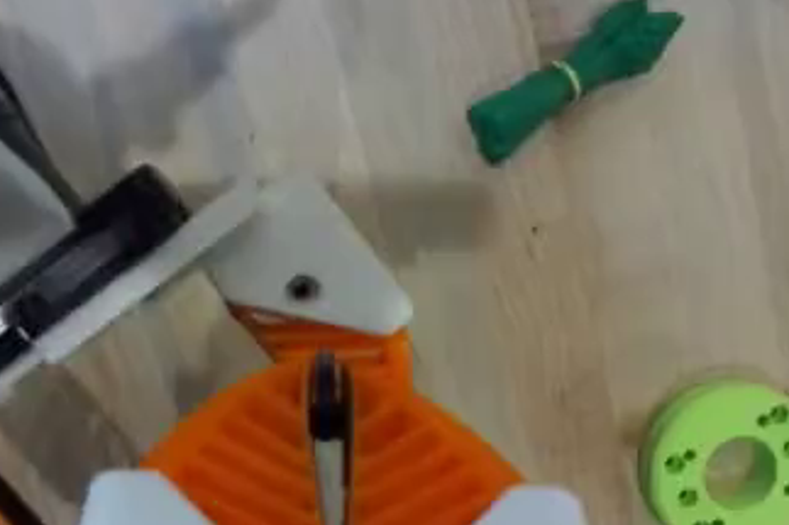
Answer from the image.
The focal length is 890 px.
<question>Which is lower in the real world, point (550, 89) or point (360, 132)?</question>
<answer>point (360, 132)</answer>
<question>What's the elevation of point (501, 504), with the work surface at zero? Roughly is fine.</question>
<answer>31 centimeters</answer>
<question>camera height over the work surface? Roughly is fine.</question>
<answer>43 centimeters</answer>
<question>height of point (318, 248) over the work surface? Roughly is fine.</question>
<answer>18 centimeters</answer>
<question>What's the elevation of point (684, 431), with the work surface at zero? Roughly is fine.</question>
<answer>2 centimeters</answer>
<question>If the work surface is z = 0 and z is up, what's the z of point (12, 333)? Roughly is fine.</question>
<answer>19 centimeters</answer>
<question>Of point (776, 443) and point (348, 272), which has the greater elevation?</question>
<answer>point (348, 272)</answer>
